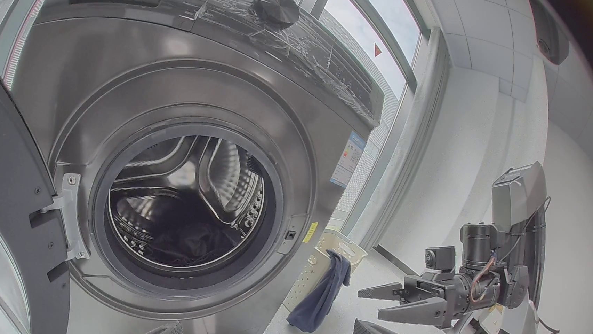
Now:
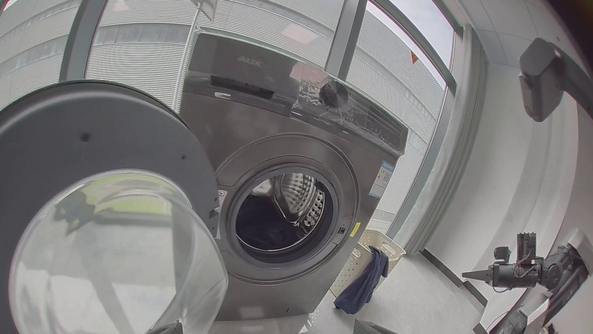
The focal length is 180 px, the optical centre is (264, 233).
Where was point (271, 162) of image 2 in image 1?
[158, 116]
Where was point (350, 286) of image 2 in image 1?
[306, 299]
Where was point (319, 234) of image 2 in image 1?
[259, 239]
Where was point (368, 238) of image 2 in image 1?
[324, 239]
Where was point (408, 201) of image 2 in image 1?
[361, 199]
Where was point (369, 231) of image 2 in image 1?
[325, 232]
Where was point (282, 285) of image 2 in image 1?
[210, 314]
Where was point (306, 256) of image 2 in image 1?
[239, 275]
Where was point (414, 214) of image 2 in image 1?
[368, 211]
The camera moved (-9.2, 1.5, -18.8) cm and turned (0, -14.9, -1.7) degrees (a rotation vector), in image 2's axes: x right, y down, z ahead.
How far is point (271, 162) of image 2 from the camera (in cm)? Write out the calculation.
Same point in image 1: (158, 116)
Lens distortion: too large to triangulate
Depth: about 38.2 cm
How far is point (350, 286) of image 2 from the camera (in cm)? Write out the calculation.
Same point in image 1: (306, 299)
Lens distortion: too large to triangulate
Depth: about 79.2 cm
